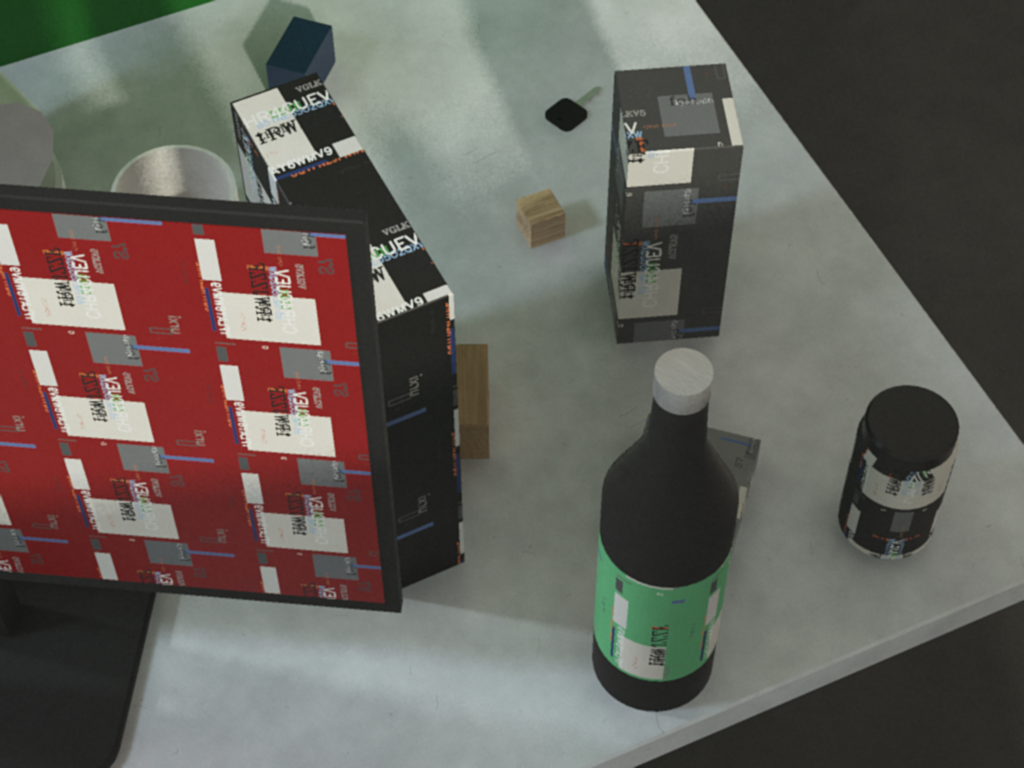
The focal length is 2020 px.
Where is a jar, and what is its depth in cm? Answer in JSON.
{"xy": [898, 472], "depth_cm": 123.1}
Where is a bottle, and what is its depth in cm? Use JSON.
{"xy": [664, 547], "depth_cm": 109.5}
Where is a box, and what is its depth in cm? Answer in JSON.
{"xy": [671, 201], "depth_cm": 129.7}
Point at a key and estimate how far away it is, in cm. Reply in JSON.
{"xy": [570, 111], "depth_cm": 154.3}
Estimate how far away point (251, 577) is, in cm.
115.6
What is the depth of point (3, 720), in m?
1.233
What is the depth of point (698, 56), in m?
1.582
